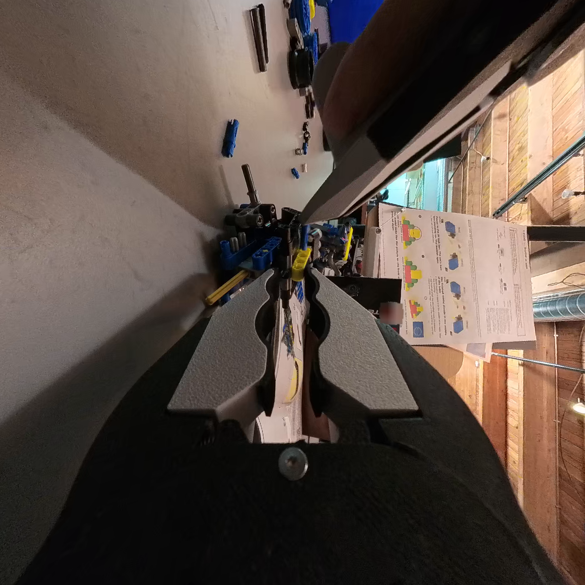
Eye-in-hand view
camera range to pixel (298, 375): 12 inches.
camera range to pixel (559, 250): 106 inches.
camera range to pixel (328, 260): 14 inches.
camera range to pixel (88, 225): 3 inches.
